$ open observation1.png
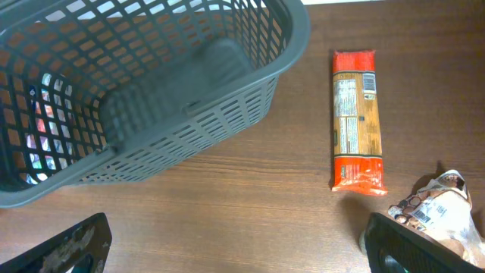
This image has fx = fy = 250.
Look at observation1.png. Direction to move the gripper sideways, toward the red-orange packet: right.
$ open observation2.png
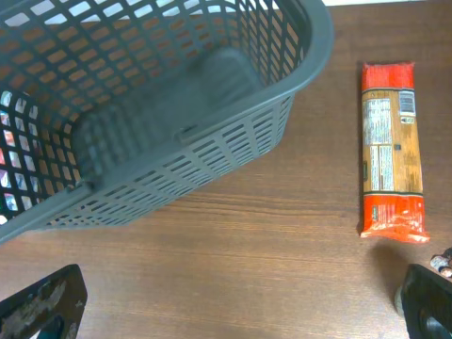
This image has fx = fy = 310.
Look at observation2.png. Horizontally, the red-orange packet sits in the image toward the right.
